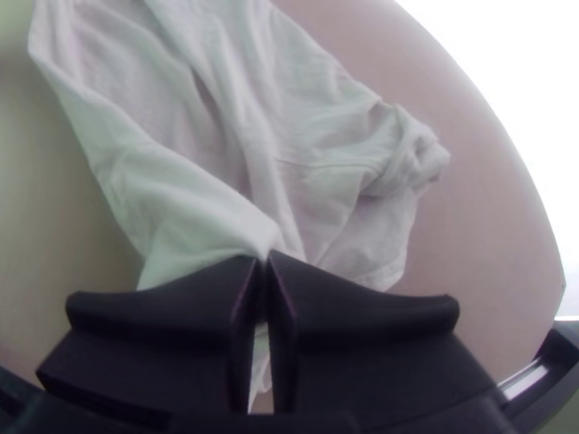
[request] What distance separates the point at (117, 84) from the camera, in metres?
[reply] 0.201 m from the camera.
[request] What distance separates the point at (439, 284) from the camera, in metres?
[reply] 0.243 m from the camera.
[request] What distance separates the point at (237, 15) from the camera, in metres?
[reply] 0.239 m from the camera.
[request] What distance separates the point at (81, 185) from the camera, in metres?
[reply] 0.185 m from the camera.
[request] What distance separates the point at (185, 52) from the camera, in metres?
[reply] 0.216 m from the camera.
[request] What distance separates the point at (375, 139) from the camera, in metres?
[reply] 0.196 m from the camera.
